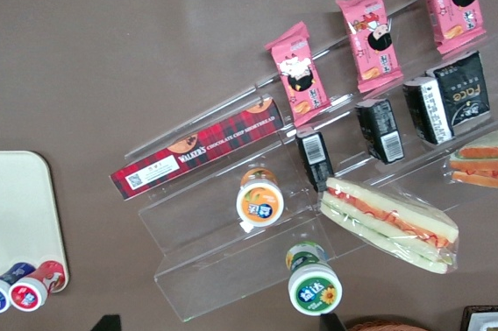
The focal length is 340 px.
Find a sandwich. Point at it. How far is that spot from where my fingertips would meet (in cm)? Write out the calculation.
Where the fingertips would meet: at (223, 316), depth: about 15.5 cm
Sandwich: at (405, 227), depth: about 33.4 cm
Forward = object depth - fingertip depth = 33.4 - 15.5 = 17.9 cm
Right of the fingertips: about 16.9 cm
Down from the fingertips: about -2.7 cm
Straight-line distance = sqrt(forward^2 + right^2 + down^2) = sqrt(17.9^2 + 16.9^2 + (-2.7)^2) = 24.8 cm
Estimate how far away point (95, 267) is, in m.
0.623
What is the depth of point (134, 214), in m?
0.589
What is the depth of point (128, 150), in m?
0.555
